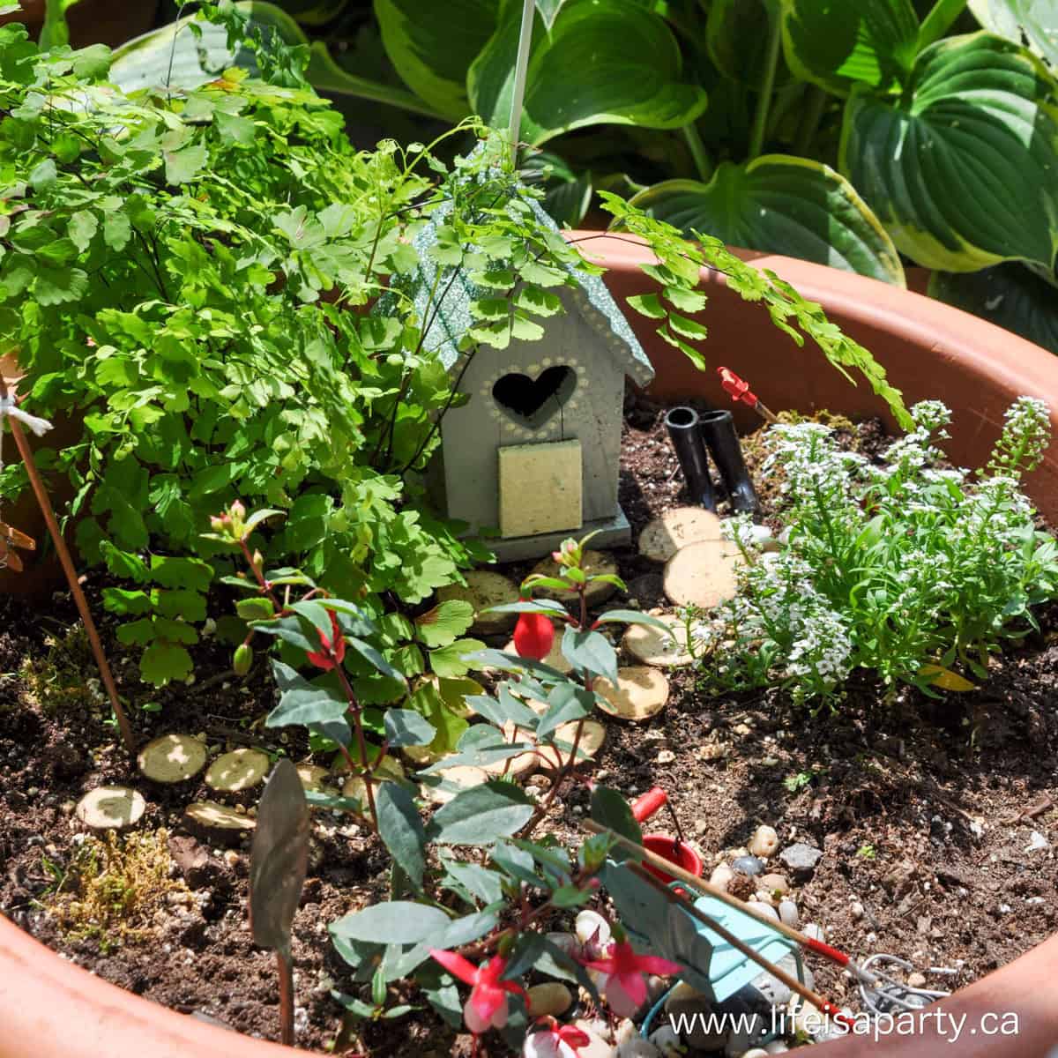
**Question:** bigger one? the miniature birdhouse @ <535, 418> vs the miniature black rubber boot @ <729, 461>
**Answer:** miniature birdhouse

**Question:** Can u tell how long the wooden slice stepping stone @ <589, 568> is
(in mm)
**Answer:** 37

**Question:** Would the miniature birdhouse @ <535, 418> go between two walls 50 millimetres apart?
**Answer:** no

